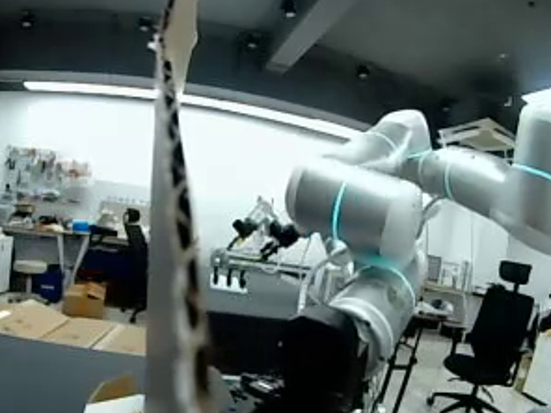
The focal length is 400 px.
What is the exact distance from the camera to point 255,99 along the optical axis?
4860mm

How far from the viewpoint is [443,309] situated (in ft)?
7.080

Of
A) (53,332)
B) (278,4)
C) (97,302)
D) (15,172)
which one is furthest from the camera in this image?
(15,172)

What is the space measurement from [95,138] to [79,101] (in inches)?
23.19

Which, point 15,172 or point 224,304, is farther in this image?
point 15,172

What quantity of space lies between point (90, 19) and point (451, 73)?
442.6cm

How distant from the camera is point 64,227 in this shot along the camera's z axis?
392.3 centimetres

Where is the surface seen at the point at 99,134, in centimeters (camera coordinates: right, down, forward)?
(-216.9, -97.7, 461.2)

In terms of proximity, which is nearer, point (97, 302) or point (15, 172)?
point (97, 302)

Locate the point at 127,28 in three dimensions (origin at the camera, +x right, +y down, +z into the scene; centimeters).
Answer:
(-164.1, -228.3, 431.4)

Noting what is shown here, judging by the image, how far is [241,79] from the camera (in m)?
4.700

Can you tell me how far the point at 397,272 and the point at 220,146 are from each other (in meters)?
4.735

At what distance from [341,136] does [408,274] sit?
529.6 centimetres

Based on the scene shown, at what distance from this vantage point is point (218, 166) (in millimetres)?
5021

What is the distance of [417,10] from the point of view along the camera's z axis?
3.362 meters

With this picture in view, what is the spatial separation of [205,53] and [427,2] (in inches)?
106.37

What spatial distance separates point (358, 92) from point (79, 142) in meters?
3.735

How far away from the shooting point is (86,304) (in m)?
3.208

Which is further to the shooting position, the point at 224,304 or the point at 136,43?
the point at 136,43

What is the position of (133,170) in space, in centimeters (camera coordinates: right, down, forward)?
(-174.9, -48.5, 468.9)

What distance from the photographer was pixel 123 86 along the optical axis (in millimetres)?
4560

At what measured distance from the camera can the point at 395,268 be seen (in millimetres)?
484

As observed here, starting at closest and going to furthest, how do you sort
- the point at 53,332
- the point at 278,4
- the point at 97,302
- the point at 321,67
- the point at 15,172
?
the point at 53,332 → the point at 97,302 → the point at 278,4 → the point at 15,172 → the point at 321,67
